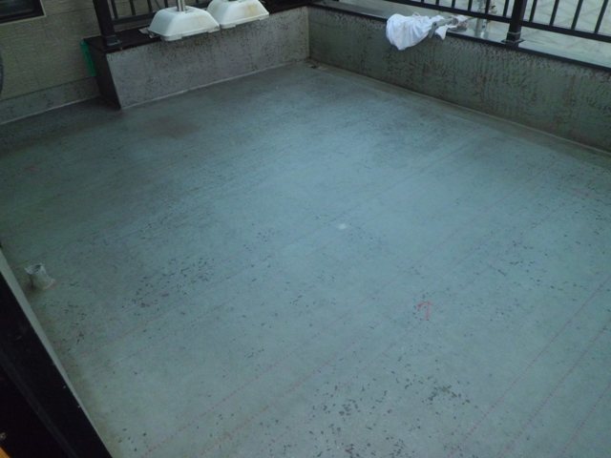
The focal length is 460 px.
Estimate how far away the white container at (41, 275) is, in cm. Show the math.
Edge pixels: (34, 264), (45, 289)
Actual span ≈ 12.2 cm
Span in pixels = sqrt((45 - 34)^2 + (289 - 264)^2) = 27 px
Distance from the camera = focal length * actual span / span in pixels = 460 * 12.2 / 27 = 207.9 cm
